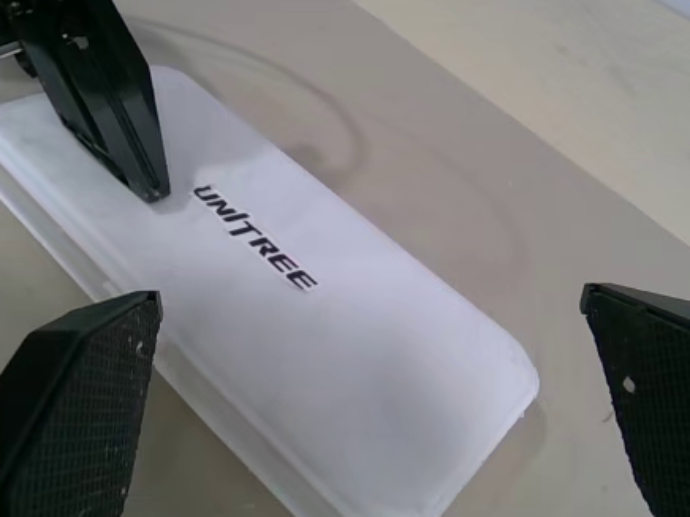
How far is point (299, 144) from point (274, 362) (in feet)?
0.44

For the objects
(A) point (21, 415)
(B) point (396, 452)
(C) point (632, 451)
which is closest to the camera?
(A) point (21, 415)

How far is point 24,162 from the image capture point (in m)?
0.19

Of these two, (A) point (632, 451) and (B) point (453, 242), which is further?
(B) point (453, 242)

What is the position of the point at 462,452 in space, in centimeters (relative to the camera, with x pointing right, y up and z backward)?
(2.9, -4.9, -15.8)

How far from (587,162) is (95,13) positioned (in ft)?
0.82

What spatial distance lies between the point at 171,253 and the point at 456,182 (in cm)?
14.9

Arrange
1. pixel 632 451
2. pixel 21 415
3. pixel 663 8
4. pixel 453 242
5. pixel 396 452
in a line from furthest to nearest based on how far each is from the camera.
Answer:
pixel 663 8, pixel 453 242, pixel 396 452, pixel 632 451, pixel 21 415

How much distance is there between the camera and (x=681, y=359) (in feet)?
0.26

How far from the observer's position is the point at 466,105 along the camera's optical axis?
33.6 centimetres

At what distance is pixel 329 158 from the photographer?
0.27m

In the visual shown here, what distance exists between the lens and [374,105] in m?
0.31

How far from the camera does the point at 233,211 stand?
194 millimetres

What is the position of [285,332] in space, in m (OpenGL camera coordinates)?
(-0.016, -0.020, -0.169)

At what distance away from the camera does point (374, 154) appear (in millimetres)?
283

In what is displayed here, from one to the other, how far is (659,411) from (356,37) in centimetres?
31.1

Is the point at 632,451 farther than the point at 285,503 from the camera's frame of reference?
No

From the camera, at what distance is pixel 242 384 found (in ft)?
0.51

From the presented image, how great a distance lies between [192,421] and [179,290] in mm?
36

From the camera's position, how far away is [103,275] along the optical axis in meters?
0.18

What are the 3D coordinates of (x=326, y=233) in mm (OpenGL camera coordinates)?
(-6, 8, -199)

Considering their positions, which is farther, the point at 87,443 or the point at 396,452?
the point at 396,452

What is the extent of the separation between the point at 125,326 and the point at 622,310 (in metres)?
0.07
